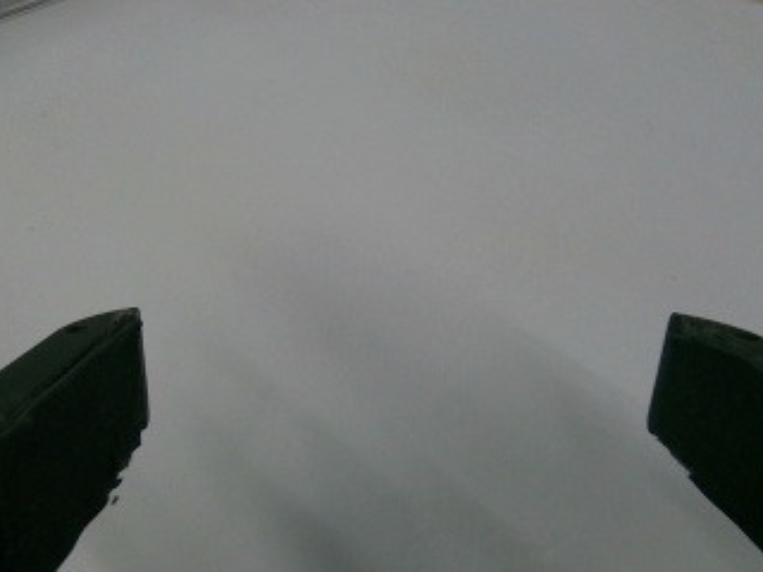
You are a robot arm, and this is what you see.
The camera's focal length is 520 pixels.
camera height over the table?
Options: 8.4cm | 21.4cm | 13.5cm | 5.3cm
13.5cm
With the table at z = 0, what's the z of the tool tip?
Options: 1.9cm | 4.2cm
4.2cm
